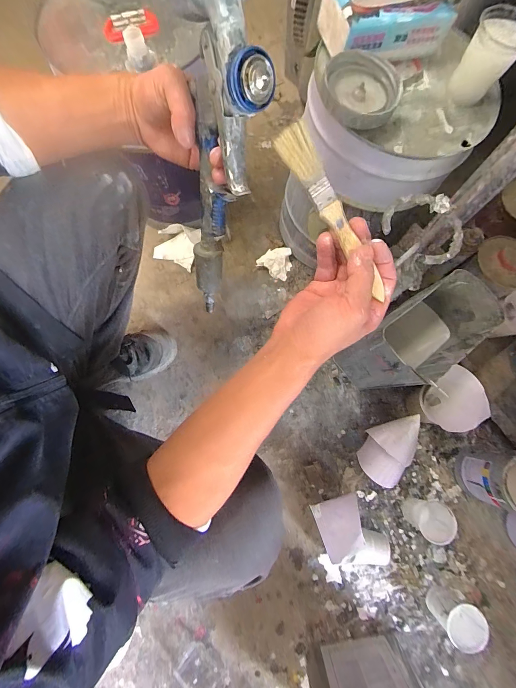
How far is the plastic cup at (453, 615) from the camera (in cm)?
55.6
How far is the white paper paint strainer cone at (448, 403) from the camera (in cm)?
60.2
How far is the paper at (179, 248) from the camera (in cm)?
72.6
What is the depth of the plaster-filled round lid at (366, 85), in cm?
39.4
